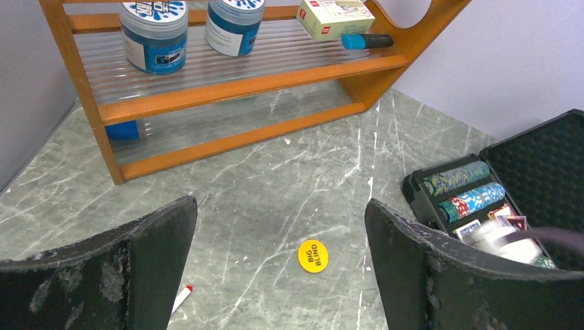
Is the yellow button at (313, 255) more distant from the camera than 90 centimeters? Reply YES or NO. NO
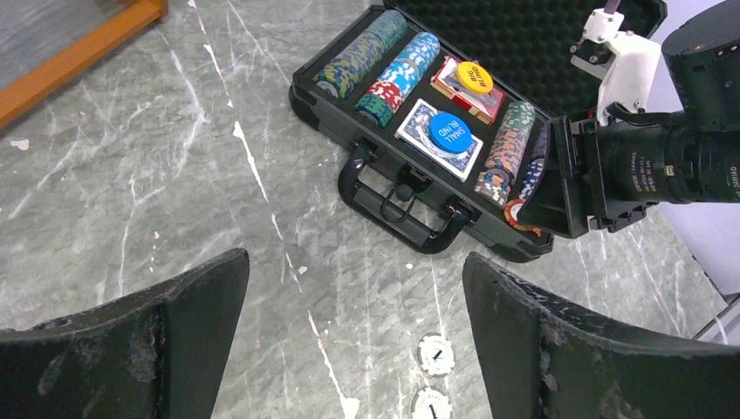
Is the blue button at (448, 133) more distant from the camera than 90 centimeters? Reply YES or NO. NO
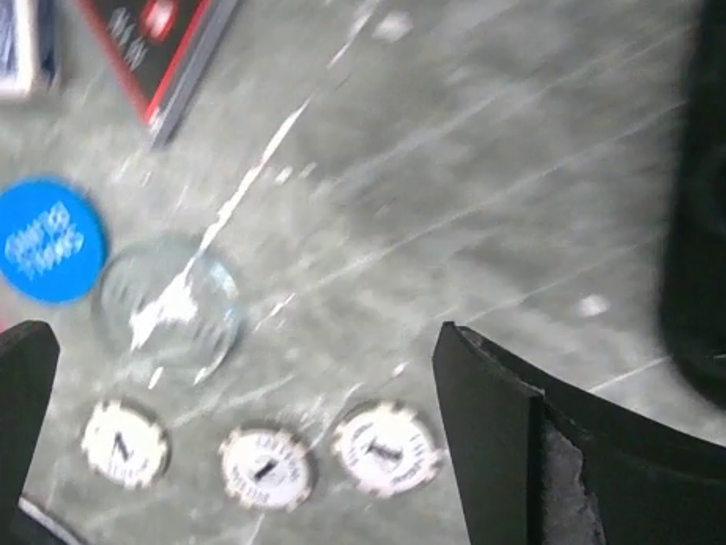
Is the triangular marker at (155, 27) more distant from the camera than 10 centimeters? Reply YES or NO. YES
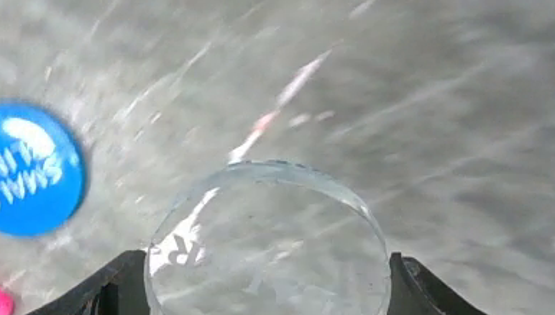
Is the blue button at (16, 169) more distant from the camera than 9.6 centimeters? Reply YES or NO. YES
